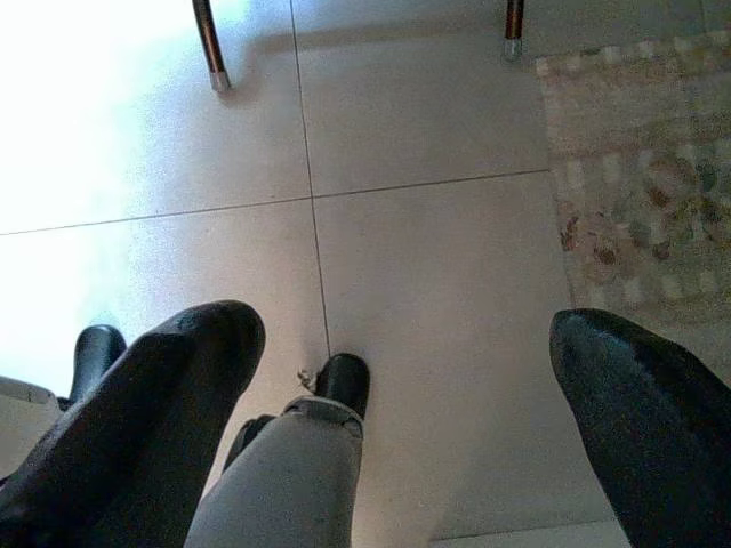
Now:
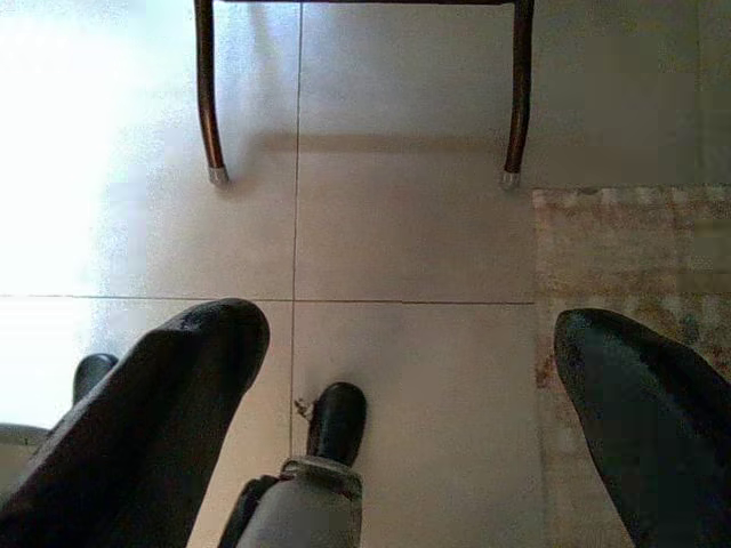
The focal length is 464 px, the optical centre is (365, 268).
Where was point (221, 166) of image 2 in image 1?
[222, 71]
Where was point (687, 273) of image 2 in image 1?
[698, 120]
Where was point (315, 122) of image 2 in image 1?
[310, 18]
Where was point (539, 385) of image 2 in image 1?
[565, 247]
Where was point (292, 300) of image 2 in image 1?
[311, 197]
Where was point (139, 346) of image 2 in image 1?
on the gripper
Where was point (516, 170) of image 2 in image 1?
[518, 36]
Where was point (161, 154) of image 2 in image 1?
[159, 71]
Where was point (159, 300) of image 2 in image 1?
[177, 216]
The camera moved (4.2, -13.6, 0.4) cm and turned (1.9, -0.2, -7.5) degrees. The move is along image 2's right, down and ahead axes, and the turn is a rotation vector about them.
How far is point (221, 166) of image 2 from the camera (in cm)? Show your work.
Match in image 1: (222, 71)
Lens distortion: small
Corrected for the turn = (222, 71) rotated by (-1.9, 0.2, 7.5) degrees = (251, 73)
Shift in y = 73 - 166 = -93 px
Pixels from centre = 73 - 268 = -195 px
Depth = (focal length * move down - pixels from centre * move ahead) / shift = (464 * (-13.6) - (-195) * 0.4) / (-93) = (-6310.4 - (-78)) / (-93) = -6232.4 / (-93) = 67.0 cm
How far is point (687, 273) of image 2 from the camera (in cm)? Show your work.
Match in image 1: (698, 120)
Lens distortion: small
Corrected for the turn = (698, 120) rotated by (-1.9, 0.2, 7.5) degrees = (713, 181)
Shift in y = 181 - 273 = -92 px
Pixels from centre = 181 - 268 = -87 px
Depth = (focal length * move down - pixels from centre * move ahead) / shift = (464 * (-13.6) - (-87) * 0.4) / (-92) = (-6310.4 - (-34.8)) / (-92) = -6275.6 / (-92) = 68.2 cm
